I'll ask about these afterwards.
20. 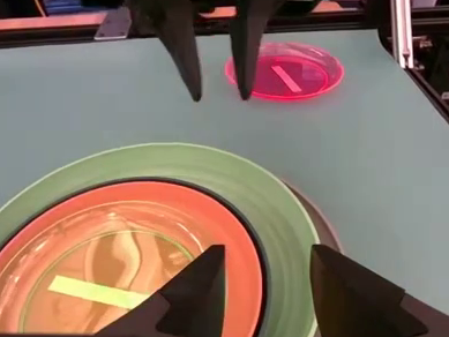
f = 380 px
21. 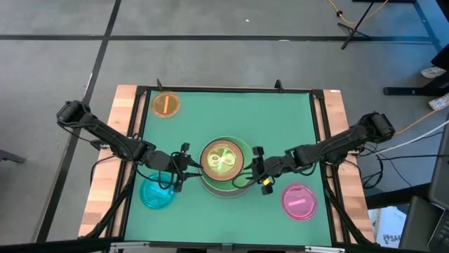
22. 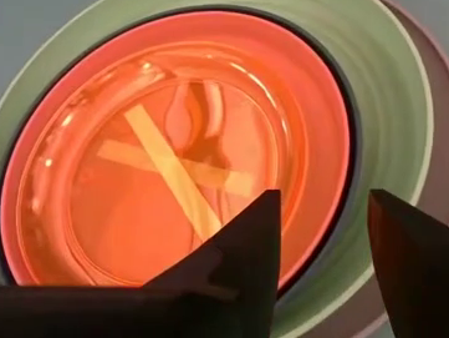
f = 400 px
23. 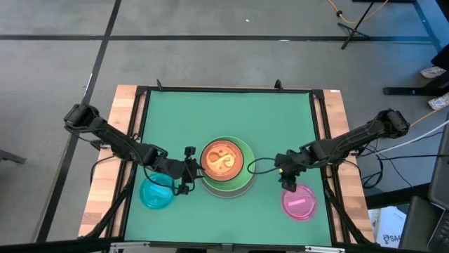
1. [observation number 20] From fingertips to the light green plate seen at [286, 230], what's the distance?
18.5 cm from the fingertips.
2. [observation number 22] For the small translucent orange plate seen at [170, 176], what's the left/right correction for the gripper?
7.4 cm to the left, more or less.
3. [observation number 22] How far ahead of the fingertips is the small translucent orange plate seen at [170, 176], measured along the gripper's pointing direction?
That'd be 10.4 cm.
